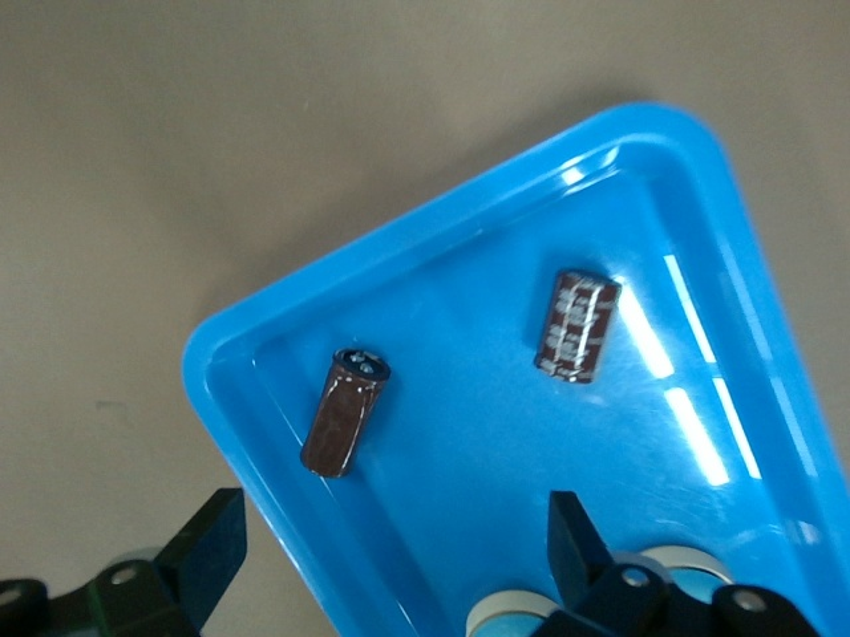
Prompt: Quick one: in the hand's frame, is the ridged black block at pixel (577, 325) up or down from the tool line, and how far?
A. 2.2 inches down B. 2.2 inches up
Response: B.

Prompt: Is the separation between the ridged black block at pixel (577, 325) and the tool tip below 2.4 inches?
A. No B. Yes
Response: A.

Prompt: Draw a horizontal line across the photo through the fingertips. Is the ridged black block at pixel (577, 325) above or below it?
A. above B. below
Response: A.

